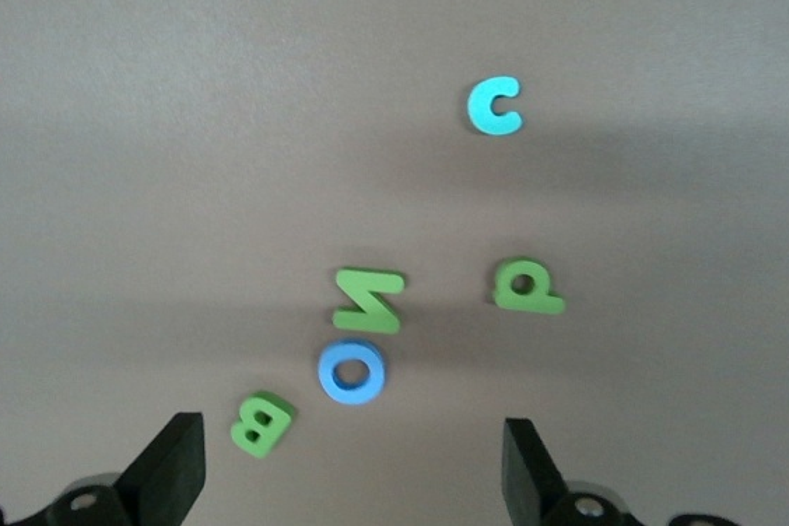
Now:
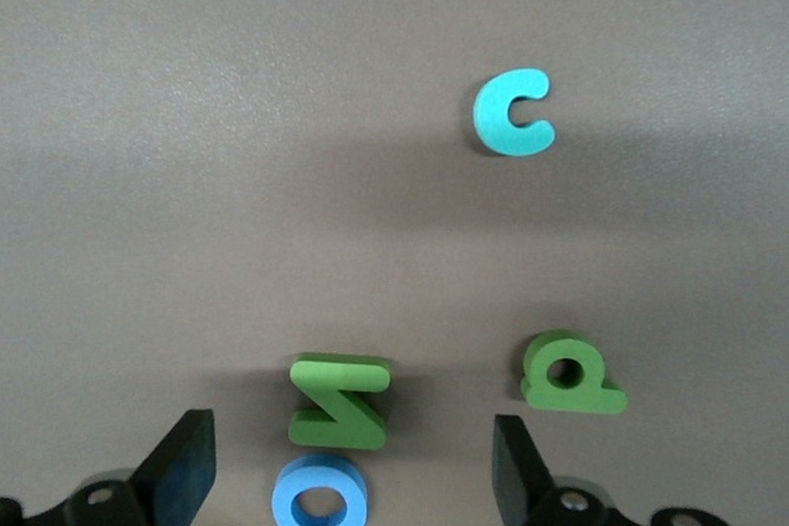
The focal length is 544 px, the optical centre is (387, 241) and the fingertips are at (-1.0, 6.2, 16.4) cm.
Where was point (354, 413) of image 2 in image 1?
[378, 307]
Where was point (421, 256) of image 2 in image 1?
[427, 201]
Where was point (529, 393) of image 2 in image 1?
[498, 297]
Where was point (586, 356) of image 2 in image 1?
[538, 273]
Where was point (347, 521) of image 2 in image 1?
[371, 383]
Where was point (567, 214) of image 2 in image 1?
[529, 176]
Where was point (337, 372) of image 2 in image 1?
[367, 278]
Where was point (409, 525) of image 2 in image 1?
[413, 388]
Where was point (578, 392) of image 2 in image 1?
[531, 297]
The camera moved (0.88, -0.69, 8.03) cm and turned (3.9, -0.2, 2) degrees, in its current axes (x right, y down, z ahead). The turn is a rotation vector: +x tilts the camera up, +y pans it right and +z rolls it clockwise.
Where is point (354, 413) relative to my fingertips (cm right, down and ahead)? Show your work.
Match in image 1: (378, 307)
Lens distortion: small
With the camera's turn undone = (378, 307) rotated by (-3.9, 0.2, -2) degrees = (383, 345)
Disparity in y = 345 - 413 = -68 px
Pixels from centre = 345 - 241 = 104 px
Depth = (focal length × move down - pixels from centre × move ahead) / disparity = (544 × (-0.69) - 104 × 8.03) / (-68) = (-375.36 - 835.12) / (-68) = -1210.48 / (-68) = 17.8 cm
Right of the camera = (x - centre x) × depth / focal length = (354 - 387) × 17.8 / 544 = -1.1 cm
Down from the camera = (y - centre y) × depth / focal length = (413 - 241) × 17.8 / 544 = 5.6 cm
Offset = (right, down, depth) - fingertips = (-1.1, 5.6, 17.8) - (-1.0, 6.2, 16.4) = (-0.1, -0.6, 1.4) cm
Would closing now pinch that exact spot? maybe
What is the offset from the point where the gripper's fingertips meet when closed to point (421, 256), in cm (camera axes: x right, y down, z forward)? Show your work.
Match in image 1: (427, 201)
Lens distortion: small
With the camera's turn undone = (427, 201) rotated by (-3.9, 0.2, -2) degrees = (428, 237)
Disparity in y = 237 - 256 = -19 px
Pixels from centre = 237 - 241 = -4 px
Depth = (focal length × move down - pixels from centre × move ahead) / disparity = (544 × (-0.69) - (-4) × 8.03) / (-19) = (-375.36 - (-32.12)) / (-19) = -343.24 / (-19) = 18.1 cm
Right of the camera = (x - centre x) × depth / focal length = (421 - 387) × 18.1 / 544 = 1.1 cm
Down from the camera = (y - centre y) × depth / focal length = (256 - 241) × 18.1 / 544 = 0.5 cm
Offset = (right, down, depth) - fingertips = (1.1, 0.5, 18.1) - (-1.0, 6.2, 16.4) = (2.1, -5.7, 1.7) cm
Would closing now pinch that exact spot? no
